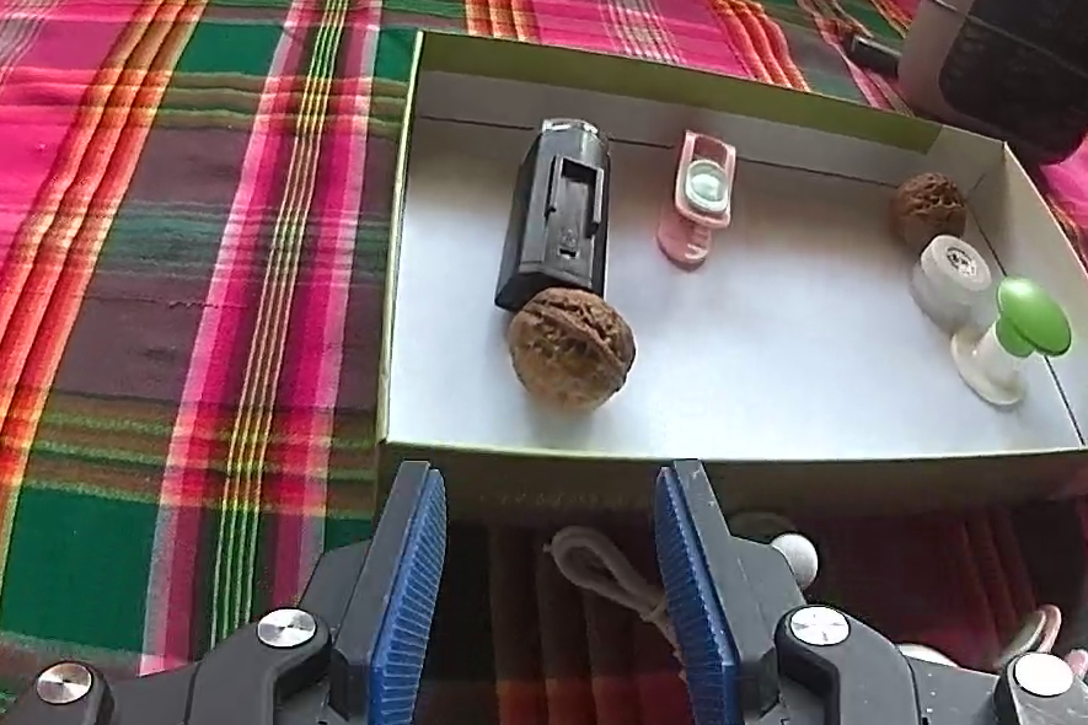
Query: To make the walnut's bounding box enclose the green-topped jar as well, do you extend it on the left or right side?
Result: right
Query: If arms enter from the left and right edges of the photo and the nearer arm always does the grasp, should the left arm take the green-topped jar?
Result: no
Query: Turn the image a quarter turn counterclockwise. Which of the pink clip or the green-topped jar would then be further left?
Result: the pink clip
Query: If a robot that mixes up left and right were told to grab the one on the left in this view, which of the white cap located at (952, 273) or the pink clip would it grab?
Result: the white cap
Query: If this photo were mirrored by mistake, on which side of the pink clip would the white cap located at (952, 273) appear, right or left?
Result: left
